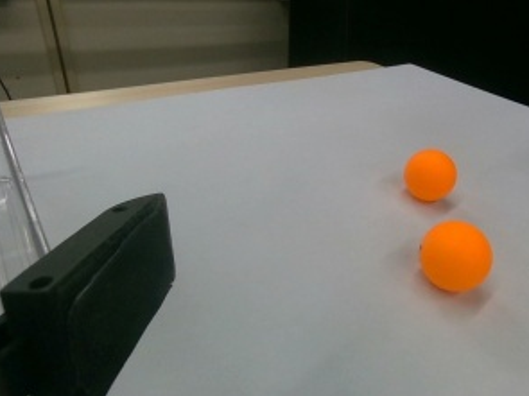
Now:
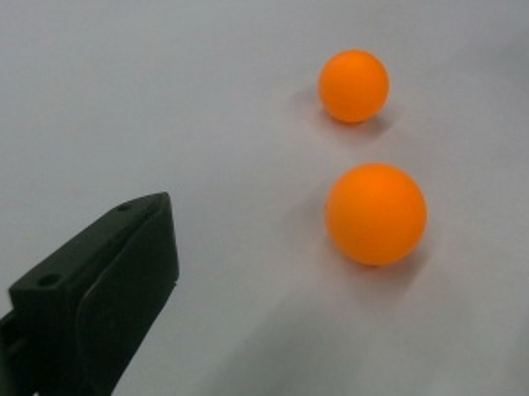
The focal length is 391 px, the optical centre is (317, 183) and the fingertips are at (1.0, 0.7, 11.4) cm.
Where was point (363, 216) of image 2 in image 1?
[450, 251]
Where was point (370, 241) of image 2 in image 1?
[454, 269]
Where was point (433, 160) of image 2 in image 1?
[490, 232]
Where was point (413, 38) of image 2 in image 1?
[470, 146]
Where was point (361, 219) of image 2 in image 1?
[448, 254]
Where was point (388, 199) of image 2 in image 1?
[466, 242]
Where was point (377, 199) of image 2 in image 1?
[460, 241]
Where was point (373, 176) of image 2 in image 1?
[456, 227]
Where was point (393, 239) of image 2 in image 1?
[469, 271]
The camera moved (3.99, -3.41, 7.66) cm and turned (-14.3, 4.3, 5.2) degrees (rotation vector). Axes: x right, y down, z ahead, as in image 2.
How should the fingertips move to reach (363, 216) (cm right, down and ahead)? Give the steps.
Match in image 1: (450, 251)
Lens distortion: small
Corrected for the turn = (450, 251) rotated by (14.3, -4.3, -5.2) degrees = (418, 142)
Disparity in y = 142 − 216 = -74 px
Pixels from centre = 142 − 183 = -41 px
Depth = (focal length × move down − pixels from centre × move ahead) ÷ disparity = (391 × (-3.41) − (-41) × 7.66) ÷ (-74) = (-1333.31 − (-314.06)) ÷ (-74) = -1019.25 ÷ (-74) = 13.8 cm
Right of the camera = (x − centre x) × depth ÷ focal length = (363 − 317) × 13.8 ÷ 391 = 1.6 cm
Down from the camera = (y − centre y) × depth ÷ focal length = (216 − 183) × 13.8 ÷ 391 = 1.2 cm
From the fingertips = (right, down, depth) − fingertips = (1.6, 1.2, 13.8) − (1.0, 0.7, 11.4) = (0.6, 0.5, 2.4) cm
Would closing now pinch that exact spot? no
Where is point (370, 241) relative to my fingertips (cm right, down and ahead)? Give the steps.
Match in image 1: (454, 269)
Lens distortion: small
Corrected for the turn = (454, 269) rotated by (14.3, -4.3, -5.2) degrees = (422, 158)
Disparity in y = 158 − 241 = -83 px
Pixels from centre = 158 − 183 = -25 px
Depth = (focal length × move down − pixels from centre × move ahead) ÷ disparity = (391 × (-3.41) − (-25) × 7.66) ÷ (-83) = (-1333.31 − (-191.5)) ÷ (-83) = -1141.81 ÷ (-83) = 13.8 cm
Right of the camera = (x − centre x) × depth ÷ focal length = (370 − 317) × 13.8 ÷ 391 = 1.9 cm
Down from the camera = (y − centre y) × depth ÷ focal length = (241 − 183) × 13.8 ÷ 391 = 2.0 cm
From the fingertips = (right, down, depth) − fingertips = (1.9, 2.0, 13.8) − (1.0, 0.7, 11.4) = (0.9, 1.3, 2.4) cm
Would closing now pinch that exact spot? no
